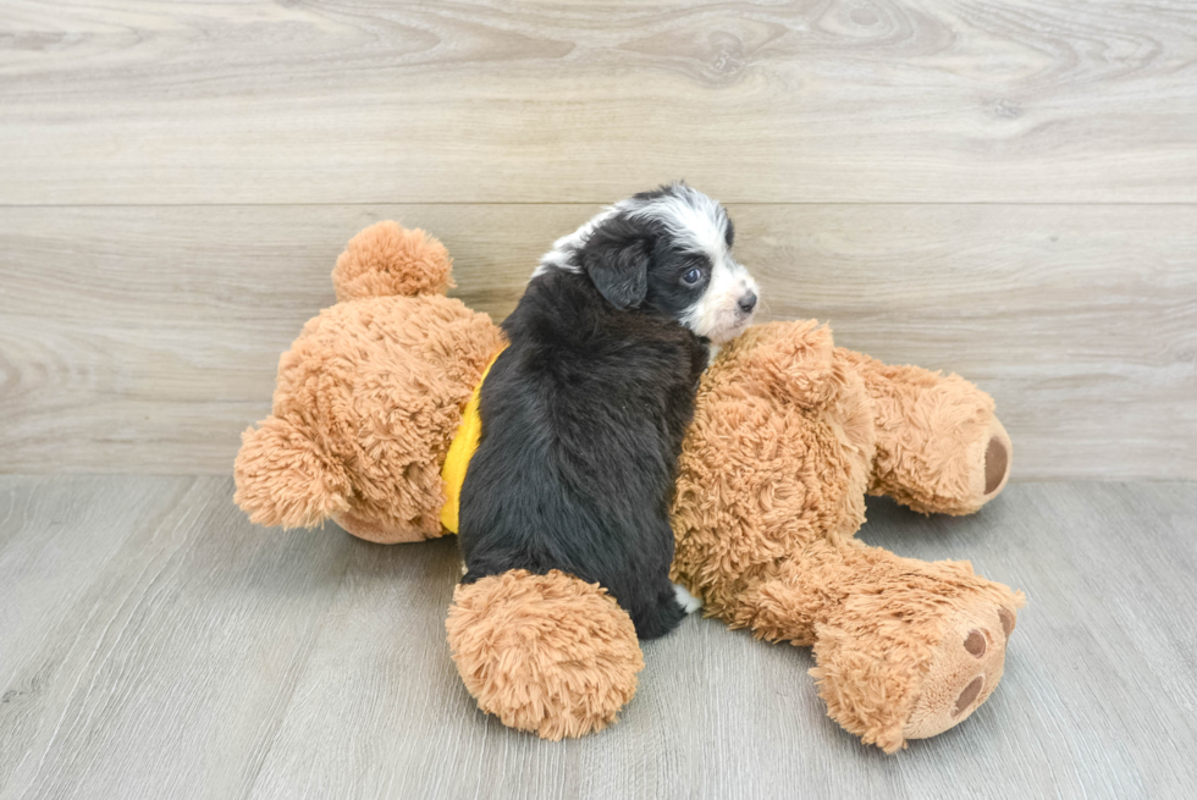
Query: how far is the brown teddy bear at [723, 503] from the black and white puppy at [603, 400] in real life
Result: 10.6 centimetres.
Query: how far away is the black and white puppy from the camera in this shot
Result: 72.1 centimetres.
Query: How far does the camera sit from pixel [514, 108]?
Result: 84.6 centimetres.
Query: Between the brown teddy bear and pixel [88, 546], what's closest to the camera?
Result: The brown teddy bear.
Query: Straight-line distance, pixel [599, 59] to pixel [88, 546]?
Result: 52.3 centimetres.
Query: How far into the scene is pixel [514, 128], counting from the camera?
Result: 85.1 centimetres.
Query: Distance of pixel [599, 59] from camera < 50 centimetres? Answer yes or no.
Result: No.
